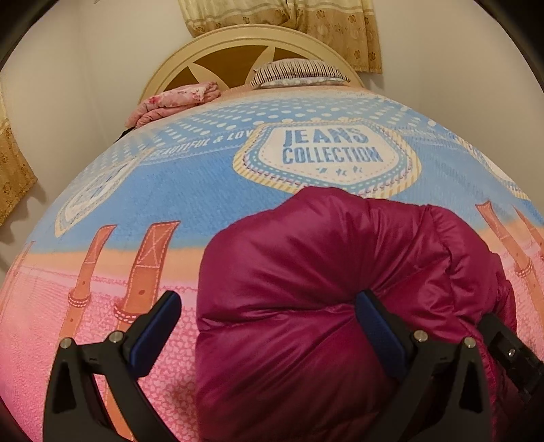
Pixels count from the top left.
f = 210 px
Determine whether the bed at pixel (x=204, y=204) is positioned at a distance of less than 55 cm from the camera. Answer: Yes.
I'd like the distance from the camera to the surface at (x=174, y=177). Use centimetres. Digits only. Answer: 33.5
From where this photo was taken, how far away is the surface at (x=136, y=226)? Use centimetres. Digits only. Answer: 25.3
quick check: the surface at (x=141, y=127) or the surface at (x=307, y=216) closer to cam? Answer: surface at (x=307, y=216)
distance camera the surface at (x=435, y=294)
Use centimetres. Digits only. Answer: 8.4
